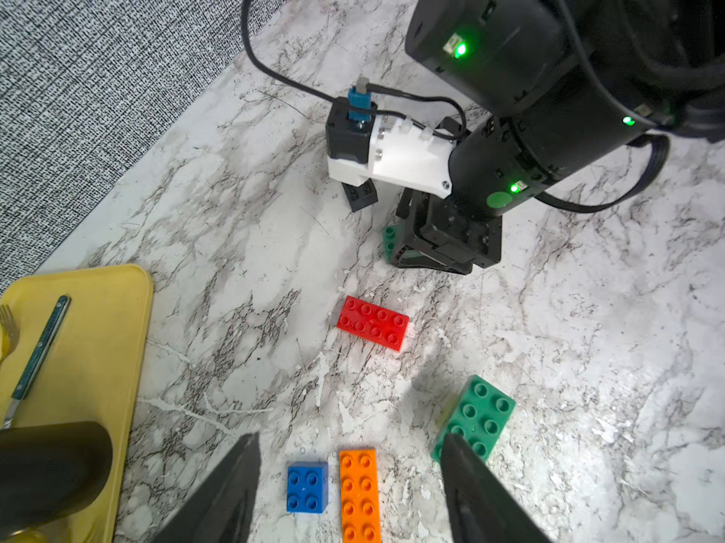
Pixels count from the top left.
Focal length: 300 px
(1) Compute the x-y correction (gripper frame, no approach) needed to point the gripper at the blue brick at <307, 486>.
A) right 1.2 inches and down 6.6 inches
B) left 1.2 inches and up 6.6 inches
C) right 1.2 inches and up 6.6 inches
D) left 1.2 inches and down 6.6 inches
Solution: D
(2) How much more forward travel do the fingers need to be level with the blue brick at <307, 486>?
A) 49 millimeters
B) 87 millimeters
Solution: B
